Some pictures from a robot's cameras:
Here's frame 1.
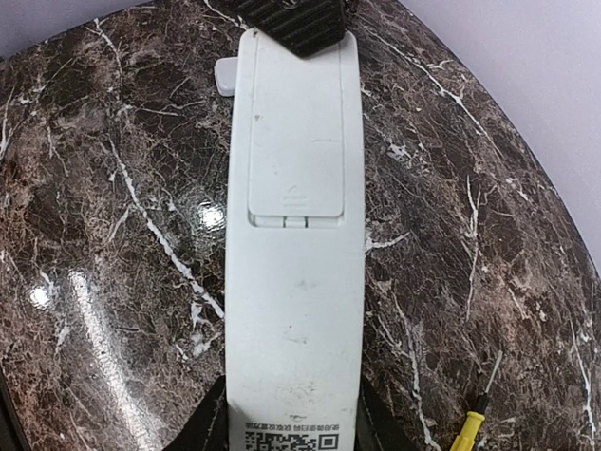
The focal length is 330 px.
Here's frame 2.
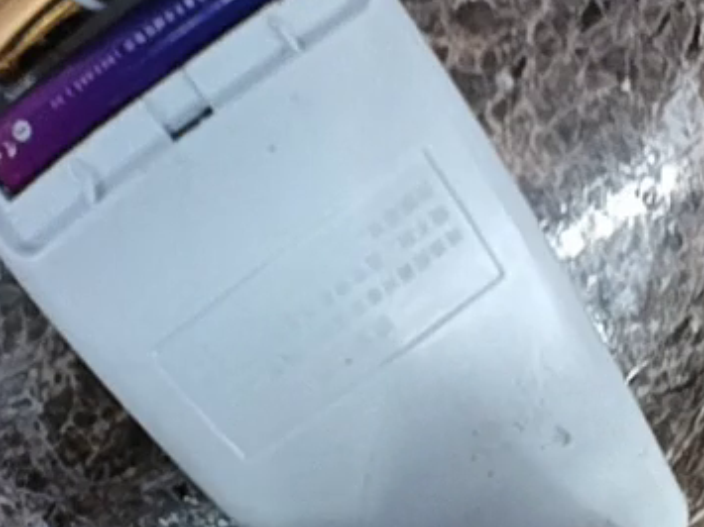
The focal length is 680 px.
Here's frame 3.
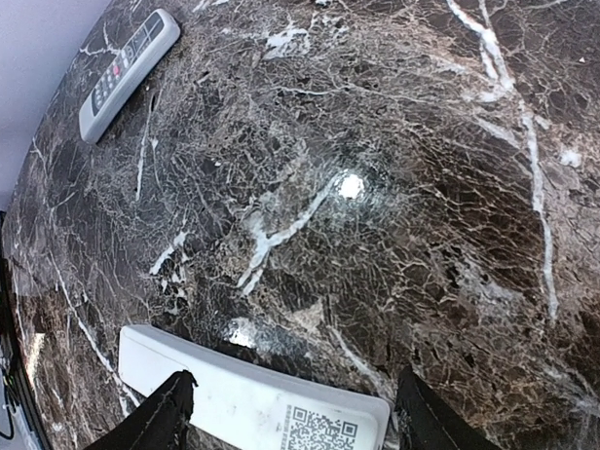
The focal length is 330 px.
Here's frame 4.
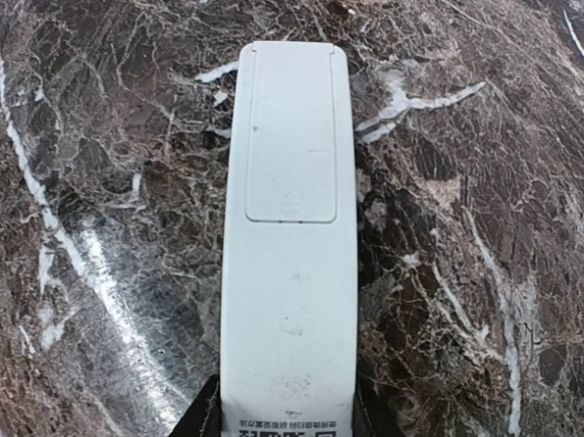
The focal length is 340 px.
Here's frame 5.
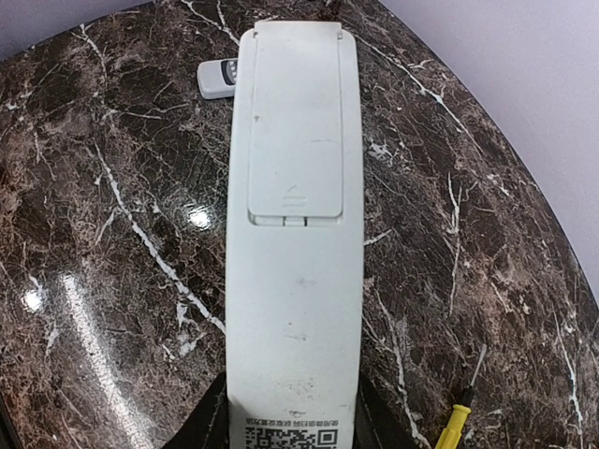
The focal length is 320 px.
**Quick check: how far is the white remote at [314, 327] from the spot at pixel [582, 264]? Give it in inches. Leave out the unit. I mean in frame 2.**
2

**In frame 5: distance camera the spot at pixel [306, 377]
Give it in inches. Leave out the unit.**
3

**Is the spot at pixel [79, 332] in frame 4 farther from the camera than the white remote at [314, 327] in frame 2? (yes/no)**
Yes

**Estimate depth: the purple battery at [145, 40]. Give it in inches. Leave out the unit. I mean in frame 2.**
3

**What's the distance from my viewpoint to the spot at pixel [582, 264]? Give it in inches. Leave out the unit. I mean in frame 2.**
4

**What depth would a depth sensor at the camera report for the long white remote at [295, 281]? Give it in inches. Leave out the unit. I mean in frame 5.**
3

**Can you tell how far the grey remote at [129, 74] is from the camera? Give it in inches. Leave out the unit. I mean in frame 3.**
9

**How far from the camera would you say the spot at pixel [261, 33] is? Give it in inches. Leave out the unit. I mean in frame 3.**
7

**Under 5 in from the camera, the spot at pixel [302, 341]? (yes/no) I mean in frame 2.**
Yes

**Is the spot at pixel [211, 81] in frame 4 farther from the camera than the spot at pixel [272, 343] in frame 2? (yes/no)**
Yes

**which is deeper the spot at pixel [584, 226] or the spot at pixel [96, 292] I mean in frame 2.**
spot at pixel [584, 226]

